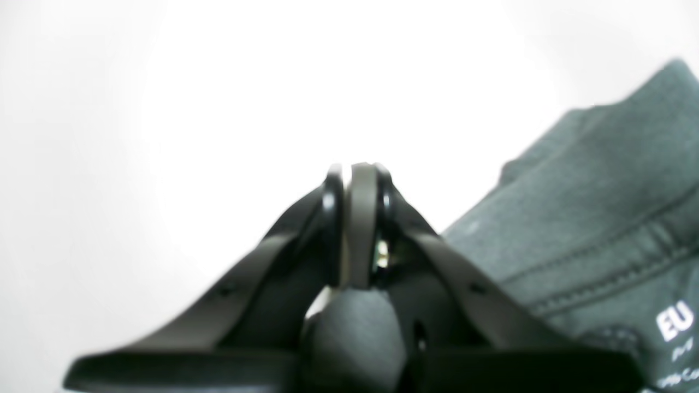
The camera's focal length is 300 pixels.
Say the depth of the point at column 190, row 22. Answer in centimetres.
The point at column 190, row 22 sits about 13.0 centimetres away.
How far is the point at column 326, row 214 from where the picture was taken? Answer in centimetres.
9.3 centimetres.
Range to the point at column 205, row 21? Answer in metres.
That's 0.129 metres.
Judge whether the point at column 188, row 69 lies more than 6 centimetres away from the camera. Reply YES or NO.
YES
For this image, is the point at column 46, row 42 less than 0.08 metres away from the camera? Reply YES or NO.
NO
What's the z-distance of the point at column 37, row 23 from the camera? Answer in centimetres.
It's about 15.0 centimetres away.
